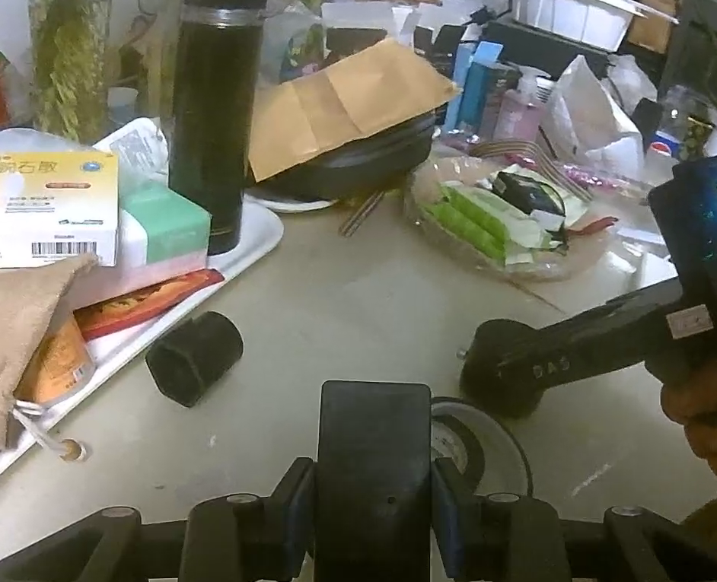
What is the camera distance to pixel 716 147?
533 mm

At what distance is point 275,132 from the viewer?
0.490 m

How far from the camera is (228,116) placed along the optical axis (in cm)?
40.8

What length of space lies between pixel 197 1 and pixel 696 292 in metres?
0.358

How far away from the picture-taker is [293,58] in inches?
27.06

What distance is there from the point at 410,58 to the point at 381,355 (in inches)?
12.58

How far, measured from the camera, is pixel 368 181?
0.549 m

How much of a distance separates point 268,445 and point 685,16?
143.6cm

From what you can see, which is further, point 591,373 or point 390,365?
point 390,365

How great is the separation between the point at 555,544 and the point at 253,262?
1.339 feet

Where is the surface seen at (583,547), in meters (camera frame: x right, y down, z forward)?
(0.039, 0.044, 0.086)

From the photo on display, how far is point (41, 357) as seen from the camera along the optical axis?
0.266 m

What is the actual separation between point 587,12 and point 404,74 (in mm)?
498

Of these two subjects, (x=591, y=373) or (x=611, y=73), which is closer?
(x=591, y=373)

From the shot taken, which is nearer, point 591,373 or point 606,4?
point 591,373

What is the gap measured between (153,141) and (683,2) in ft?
4.351

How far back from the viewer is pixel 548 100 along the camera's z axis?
2.497 feet

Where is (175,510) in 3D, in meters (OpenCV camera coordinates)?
(-0.095, 0.110, 0.263)

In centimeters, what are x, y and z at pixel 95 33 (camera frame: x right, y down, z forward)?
(-21.8, -21.9, 40.1)

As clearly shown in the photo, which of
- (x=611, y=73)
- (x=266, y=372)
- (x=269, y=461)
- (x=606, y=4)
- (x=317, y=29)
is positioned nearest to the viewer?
(x=269, y=461)

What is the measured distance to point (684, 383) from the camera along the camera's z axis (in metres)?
0.237

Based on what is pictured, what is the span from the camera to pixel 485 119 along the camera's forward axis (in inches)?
30.65

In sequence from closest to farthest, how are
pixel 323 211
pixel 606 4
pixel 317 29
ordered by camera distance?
1. pixel 323 211
2. pixel 317 29
3. pixel 606 4
